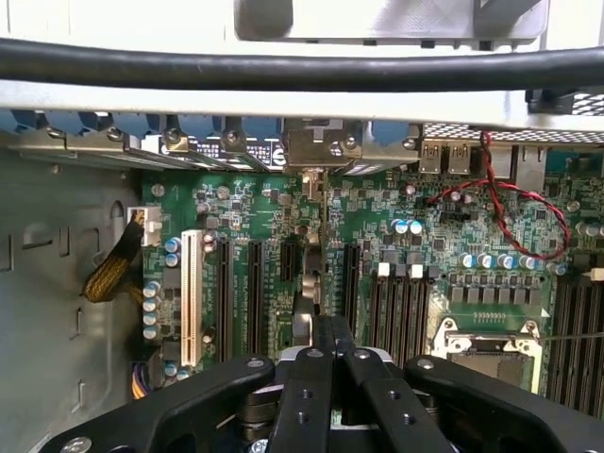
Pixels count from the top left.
Prompt: Check whether the distance from the camera to point [549, 374] exceeds 60 cm.
Response: No

Prompt: From this vantage point, how far off is point [195, 360] (cm)? No need to be exact. Digits only.
Response: 23

Prompt: What's the range from the camera to point [539, 376] (cm)? No need to be exact. Digits only.
Response: 25

